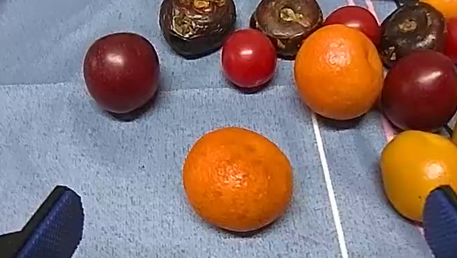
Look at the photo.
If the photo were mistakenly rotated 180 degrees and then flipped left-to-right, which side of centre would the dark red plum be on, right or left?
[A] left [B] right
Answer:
A
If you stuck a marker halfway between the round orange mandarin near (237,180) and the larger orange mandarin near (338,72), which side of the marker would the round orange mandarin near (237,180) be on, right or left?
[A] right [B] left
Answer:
B
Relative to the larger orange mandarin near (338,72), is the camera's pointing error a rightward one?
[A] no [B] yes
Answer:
A
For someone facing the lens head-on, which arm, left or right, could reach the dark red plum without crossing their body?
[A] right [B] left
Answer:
A
